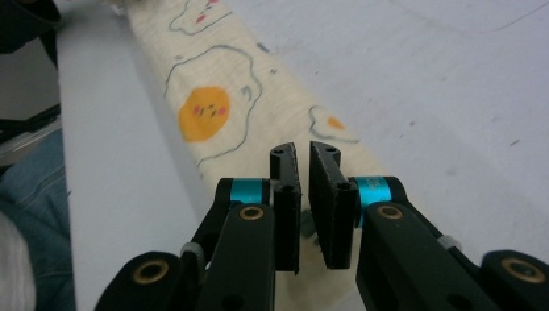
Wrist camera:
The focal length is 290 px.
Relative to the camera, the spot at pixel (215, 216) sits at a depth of 7.6 cm.
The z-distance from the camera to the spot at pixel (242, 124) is 15.2 cm.
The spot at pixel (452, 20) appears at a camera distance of 18.1 cm.
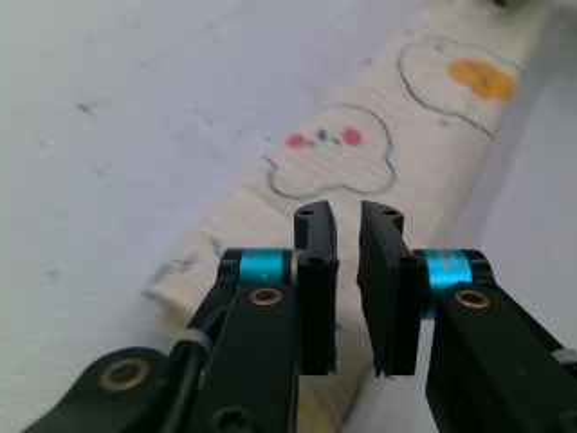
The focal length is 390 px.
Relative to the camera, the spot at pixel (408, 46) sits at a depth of 20.2 cm.
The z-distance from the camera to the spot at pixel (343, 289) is 11.0 cm.
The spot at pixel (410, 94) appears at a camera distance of 18.0 cm.
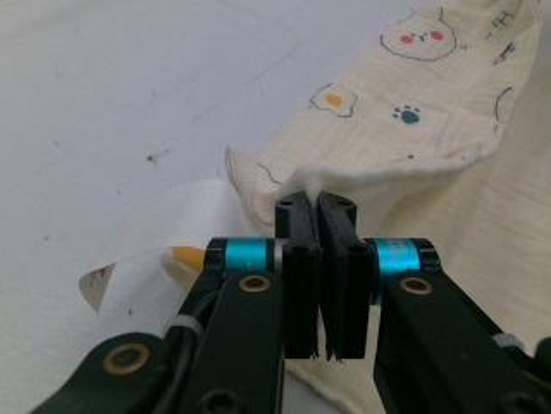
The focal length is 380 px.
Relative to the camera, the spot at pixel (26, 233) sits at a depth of 17.7 cm.
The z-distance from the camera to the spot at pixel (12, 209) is 18.5 cm.
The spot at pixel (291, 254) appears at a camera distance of 8.0 cm.
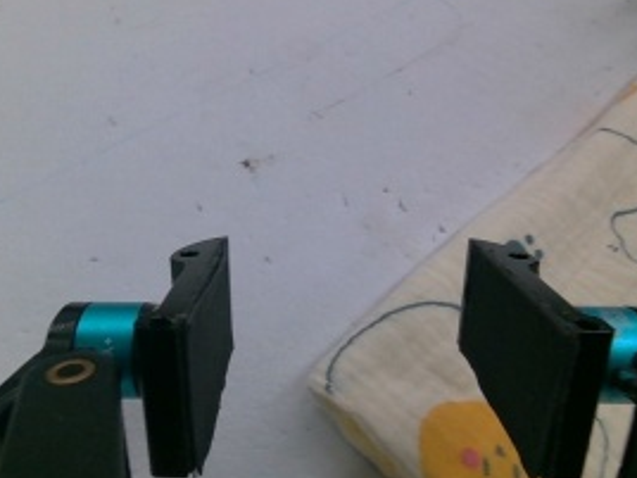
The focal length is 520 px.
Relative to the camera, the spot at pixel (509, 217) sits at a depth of 18.9 cm.
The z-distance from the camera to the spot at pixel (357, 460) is 13.4 cm.
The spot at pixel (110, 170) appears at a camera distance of 18.5 cm.
